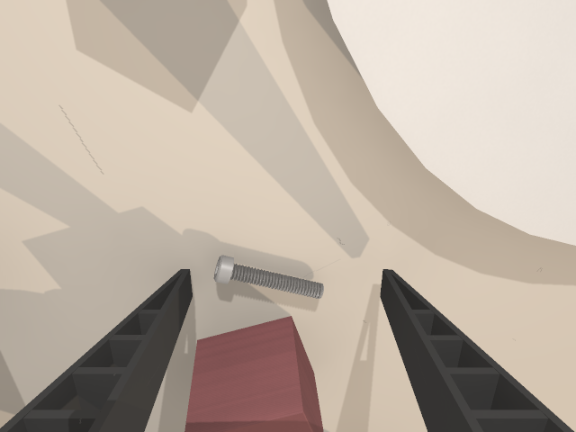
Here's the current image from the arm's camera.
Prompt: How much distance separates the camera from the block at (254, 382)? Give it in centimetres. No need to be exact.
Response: Around 13 cm

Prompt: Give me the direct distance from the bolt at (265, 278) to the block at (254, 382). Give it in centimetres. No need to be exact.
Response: Around 4 cm

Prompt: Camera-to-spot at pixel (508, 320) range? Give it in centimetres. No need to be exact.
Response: Around 17 cm

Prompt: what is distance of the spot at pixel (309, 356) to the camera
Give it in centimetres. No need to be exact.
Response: Around 17 cm

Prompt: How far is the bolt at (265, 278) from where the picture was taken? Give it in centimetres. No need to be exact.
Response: Around 13 cm

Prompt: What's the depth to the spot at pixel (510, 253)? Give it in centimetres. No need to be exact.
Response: Around 14 cm

